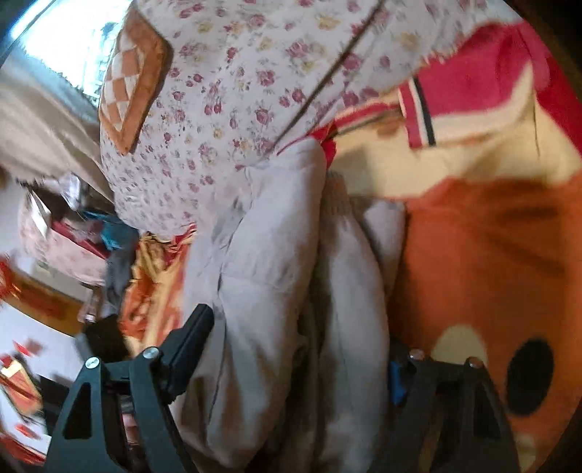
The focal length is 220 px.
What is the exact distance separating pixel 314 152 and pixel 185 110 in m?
0.391

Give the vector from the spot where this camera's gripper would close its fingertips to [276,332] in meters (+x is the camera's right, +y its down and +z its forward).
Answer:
(-0.003, -0.003, -0.045)

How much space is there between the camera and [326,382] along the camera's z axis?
7.8 centimetres

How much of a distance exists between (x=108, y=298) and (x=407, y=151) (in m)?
1.039

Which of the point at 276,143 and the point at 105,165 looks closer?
the point at 276,143

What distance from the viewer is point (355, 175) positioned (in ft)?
0.598

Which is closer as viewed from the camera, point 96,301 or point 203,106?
point 203,106

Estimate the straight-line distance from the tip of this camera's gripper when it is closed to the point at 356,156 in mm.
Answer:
158

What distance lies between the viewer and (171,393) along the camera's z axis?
6.2 centimetres

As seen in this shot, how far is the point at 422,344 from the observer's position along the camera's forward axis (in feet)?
0.259

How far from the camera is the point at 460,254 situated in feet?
0.271

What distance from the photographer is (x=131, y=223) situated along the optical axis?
2.885ft

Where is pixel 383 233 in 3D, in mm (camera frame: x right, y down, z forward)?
(53, -8, 109)

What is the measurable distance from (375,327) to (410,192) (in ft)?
0.298

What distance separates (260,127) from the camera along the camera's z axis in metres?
0.300

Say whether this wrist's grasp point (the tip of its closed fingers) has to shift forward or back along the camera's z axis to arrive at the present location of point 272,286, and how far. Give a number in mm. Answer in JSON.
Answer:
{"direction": "back", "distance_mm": 36}

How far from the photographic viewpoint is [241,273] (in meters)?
0.102

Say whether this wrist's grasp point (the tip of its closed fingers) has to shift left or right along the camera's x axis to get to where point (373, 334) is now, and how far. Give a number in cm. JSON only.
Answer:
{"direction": "right", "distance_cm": 3.6}

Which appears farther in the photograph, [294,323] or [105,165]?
[105,165]

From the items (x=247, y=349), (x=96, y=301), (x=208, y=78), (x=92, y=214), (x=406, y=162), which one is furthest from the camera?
(x=96, y=301)

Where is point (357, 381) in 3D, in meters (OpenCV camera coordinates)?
(0.029, 0.051, 0.071)

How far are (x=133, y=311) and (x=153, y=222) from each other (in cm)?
32.9

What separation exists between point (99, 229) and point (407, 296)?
1396 mm

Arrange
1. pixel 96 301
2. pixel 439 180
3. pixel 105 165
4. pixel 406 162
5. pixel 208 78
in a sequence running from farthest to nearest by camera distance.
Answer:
pixel 96 301, pixel 105 165, pixel 208 78, pixel 406 162, pixel 439 180

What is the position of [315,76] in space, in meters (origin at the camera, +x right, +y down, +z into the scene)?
(0.042, -0.212, 0.214)

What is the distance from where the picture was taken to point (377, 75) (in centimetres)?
18.3

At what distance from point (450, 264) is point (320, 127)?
9.79 inches
